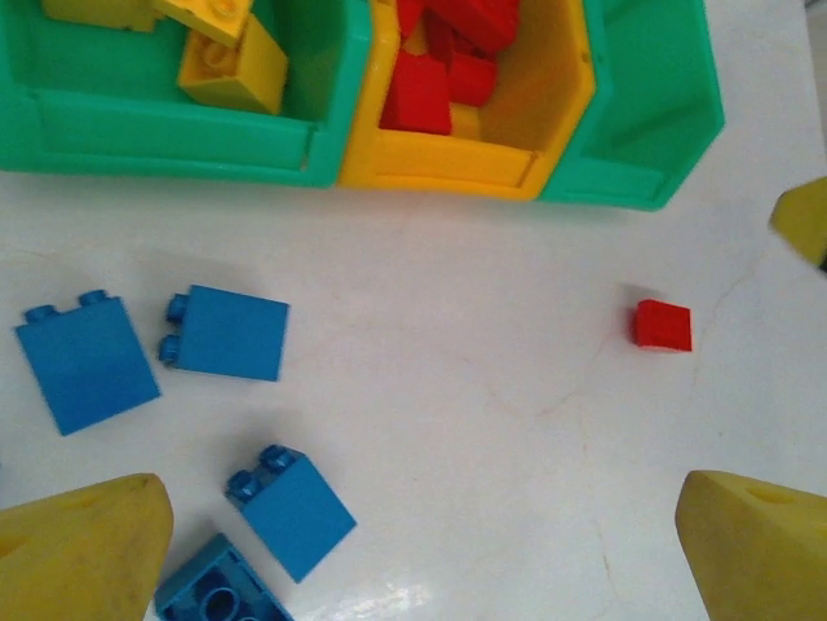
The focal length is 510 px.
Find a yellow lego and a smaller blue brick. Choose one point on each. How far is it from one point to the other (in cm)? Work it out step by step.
Yellow lego: at (239, 78), depth ≈ 20.6 cm
Smaller blue brick: at (230, 333), depth ≈ 19.3 cm
Offset across the image ≈ 10.3 cm
Depth offset = 20.6 − 19.3 = 1.3 cm
Distance = √(offset across the image² + depth offset²) = √(10.3² + 1.3²) = 10.4 cm
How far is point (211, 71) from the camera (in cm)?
21.6
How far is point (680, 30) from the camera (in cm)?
32.1
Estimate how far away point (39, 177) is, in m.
0.194
